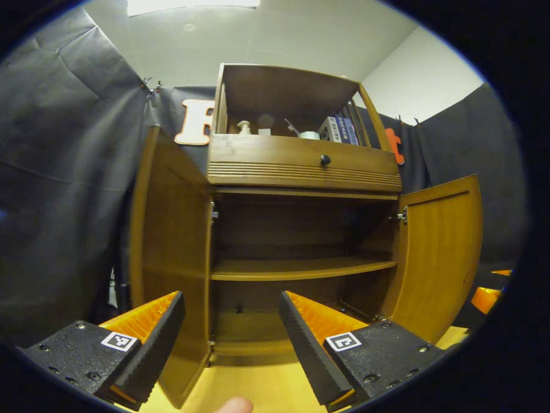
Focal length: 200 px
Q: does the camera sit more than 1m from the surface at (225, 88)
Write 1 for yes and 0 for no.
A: 0
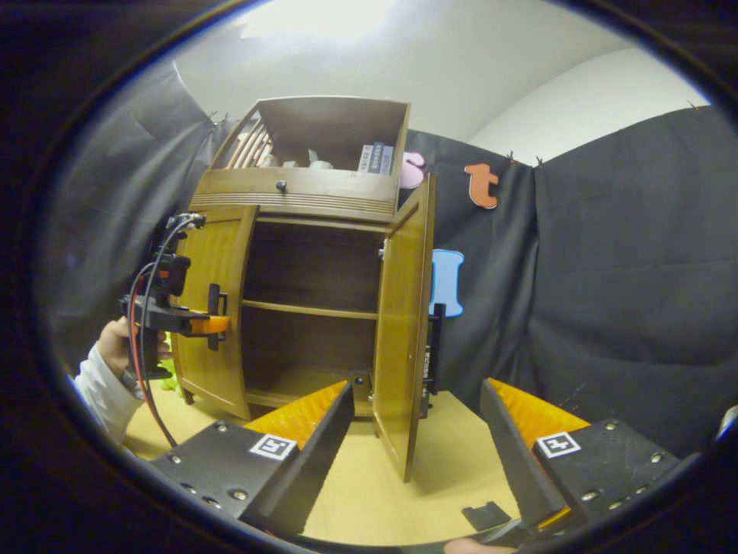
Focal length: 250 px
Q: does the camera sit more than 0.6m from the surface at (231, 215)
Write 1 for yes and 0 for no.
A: 0
